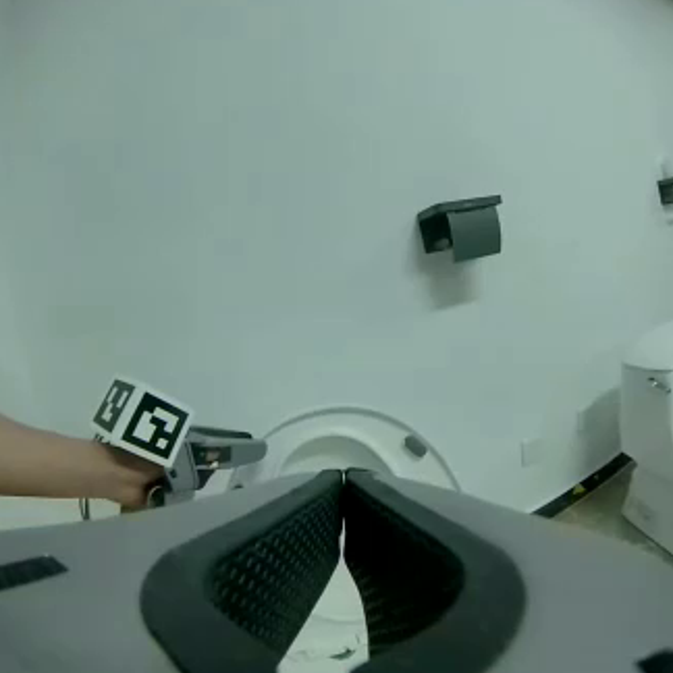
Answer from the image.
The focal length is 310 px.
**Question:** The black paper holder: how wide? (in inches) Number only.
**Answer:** 5.1

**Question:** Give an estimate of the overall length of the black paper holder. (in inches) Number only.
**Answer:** 7.2

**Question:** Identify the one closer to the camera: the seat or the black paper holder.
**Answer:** seat

